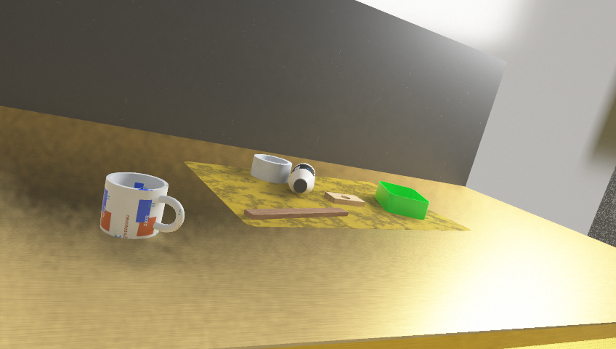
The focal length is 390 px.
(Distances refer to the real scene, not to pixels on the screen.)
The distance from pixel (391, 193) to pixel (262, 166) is 12.6 inches.
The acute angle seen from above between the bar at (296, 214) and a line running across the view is 42°.
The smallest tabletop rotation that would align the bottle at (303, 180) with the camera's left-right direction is 88°.
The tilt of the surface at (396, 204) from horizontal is 90°.
